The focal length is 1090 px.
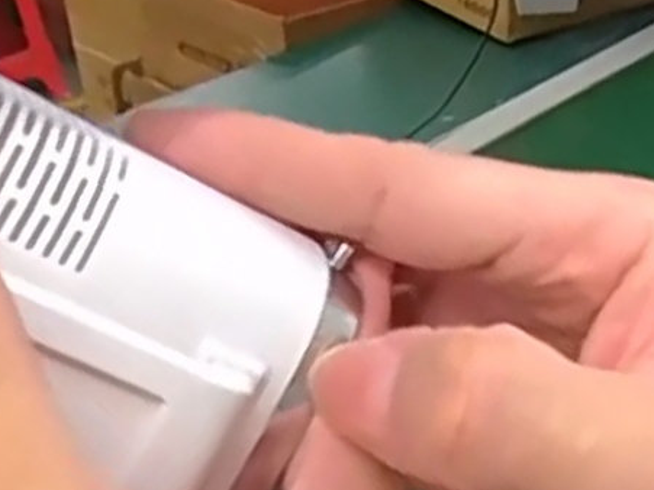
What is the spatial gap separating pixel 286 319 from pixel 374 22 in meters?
1.08

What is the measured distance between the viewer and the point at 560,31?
45.65 inches

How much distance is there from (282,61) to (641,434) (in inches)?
41.53

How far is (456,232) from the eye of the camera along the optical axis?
0.573 feet

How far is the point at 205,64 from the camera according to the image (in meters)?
1.36

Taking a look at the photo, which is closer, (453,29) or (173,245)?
(173,245)

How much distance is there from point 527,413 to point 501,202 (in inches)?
1.59

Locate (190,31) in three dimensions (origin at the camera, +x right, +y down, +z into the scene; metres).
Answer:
(-0.163, -0.258, 1.331)

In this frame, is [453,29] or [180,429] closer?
[180,429]

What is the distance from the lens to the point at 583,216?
0.17 m

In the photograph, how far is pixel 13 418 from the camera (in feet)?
0.41

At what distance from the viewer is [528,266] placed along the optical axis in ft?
0.58

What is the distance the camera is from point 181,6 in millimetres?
1313

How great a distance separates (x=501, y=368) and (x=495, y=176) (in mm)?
39

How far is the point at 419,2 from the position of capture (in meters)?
1.27

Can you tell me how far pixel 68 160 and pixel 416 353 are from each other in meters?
0.06

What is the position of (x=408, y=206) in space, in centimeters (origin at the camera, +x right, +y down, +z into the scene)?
(1.3, -0.6, 17.4)

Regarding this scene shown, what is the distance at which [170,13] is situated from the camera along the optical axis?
134.0 centimetres

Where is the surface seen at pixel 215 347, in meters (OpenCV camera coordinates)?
(-0.016, 0.015, 0.164)

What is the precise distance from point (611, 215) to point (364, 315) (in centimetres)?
4.4
